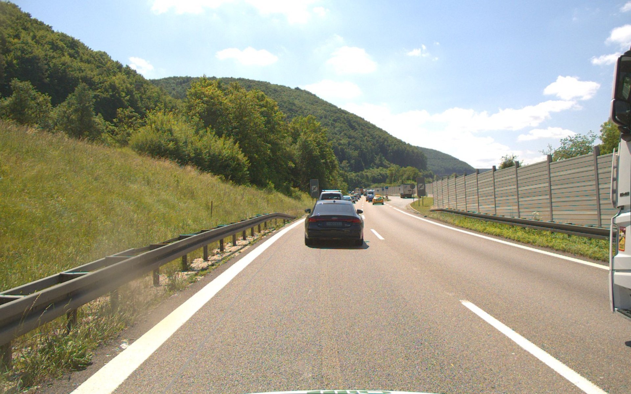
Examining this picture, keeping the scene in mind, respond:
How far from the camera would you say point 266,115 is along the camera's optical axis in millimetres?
77898

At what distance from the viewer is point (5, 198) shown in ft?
41.4

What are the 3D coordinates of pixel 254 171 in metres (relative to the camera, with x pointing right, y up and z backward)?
(-7.97, 2.50, -63.58)

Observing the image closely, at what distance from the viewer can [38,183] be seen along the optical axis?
49.7ft

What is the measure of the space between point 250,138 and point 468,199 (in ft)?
111

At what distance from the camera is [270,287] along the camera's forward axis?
29.8ft

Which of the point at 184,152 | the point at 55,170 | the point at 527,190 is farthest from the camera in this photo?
the point at 184,152

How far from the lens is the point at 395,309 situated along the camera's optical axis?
7263mm

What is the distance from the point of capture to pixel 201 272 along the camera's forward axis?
10.6 m

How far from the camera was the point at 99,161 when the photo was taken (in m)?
23.3

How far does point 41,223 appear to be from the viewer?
1273 centimetres

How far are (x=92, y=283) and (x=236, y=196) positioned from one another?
31162 mm

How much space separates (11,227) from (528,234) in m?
15.7

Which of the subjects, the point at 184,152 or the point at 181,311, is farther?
the point at 184,152

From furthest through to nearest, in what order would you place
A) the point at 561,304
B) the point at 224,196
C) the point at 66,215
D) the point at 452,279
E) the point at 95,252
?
the point at 224,196 → the point at 66,215 → the point at 95,252 → the point at 452,279 → the point at 561,304

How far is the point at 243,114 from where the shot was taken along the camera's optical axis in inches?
2631

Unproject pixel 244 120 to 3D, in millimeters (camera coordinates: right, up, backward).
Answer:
(-9089, 8423, -63461)

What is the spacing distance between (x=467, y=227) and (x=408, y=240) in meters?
8.33

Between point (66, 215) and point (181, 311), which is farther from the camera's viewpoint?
point (66, 215)

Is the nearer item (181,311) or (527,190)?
(181,311)

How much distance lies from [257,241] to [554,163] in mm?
12728

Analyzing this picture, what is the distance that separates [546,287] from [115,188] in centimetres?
1593

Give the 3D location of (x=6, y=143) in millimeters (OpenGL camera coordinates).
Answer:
(-9696, 1467, -16385)
